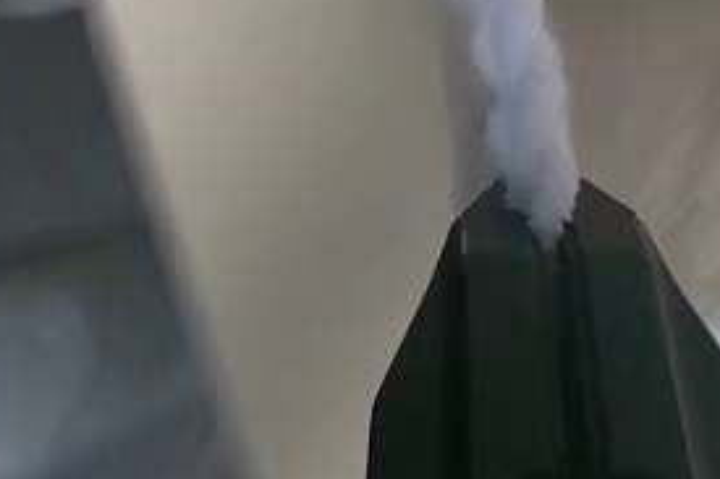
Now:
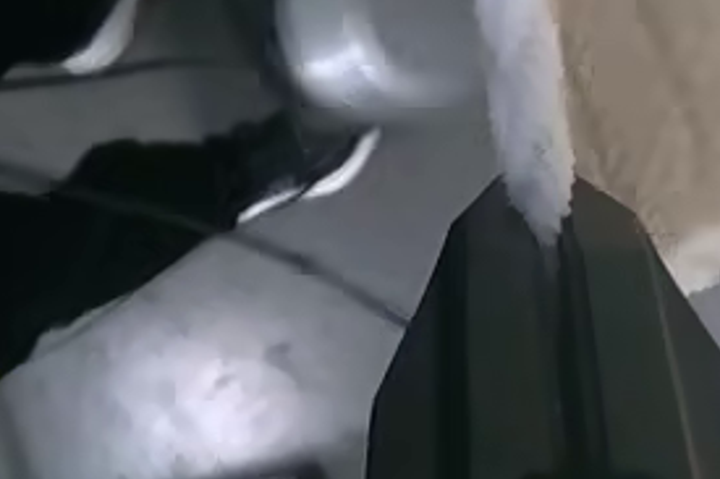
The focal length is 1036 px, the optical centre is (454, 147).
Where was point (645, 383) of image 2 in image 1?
on the gripper
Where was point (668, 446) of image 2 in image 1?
on the gripper
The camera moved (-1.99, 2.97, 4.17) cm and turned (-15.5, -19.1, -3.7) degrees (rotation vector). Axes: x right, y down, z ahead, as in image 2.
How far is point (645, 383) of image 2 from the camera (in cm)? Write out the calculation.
In image 1: it moves with the camera, so can't triangulate
Depth by eye ≈ 8.6 cm
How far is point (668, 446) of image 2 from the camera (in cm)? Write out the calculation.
In image 1: it moves with the camera, so can't triangulate
Depth by eye ≈ 8.0 cm
